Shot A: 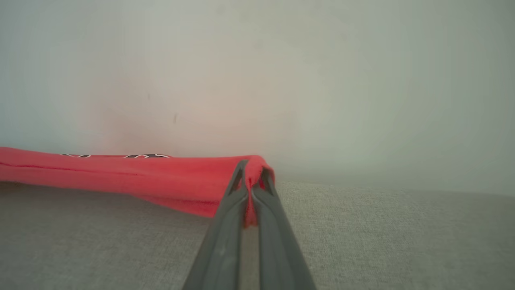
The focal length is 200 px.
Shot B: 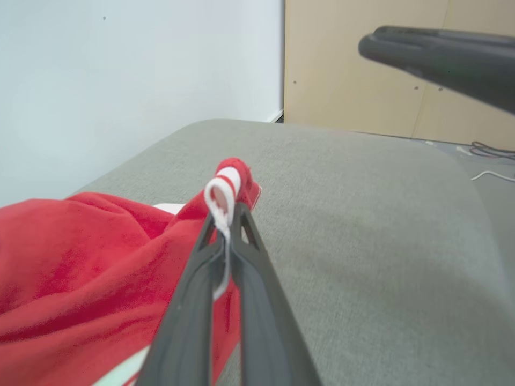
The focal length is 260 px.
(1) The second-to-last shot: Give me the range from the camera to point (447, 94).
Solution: 22.1 centimeters.
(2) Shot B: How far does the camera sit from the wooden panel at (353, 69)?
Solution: 111.1 centimeters.
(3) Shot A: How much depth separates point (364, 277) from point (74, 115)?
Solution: 21.2 centimeters.
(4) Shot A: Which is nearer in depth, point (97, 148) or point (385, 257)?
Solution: Point (385, 257).
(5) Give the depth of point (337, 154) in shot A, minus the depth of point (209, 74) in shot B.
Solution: -47.4 centimeters.
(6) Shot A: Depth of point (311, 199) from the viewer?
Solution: 17.5 centimeters.
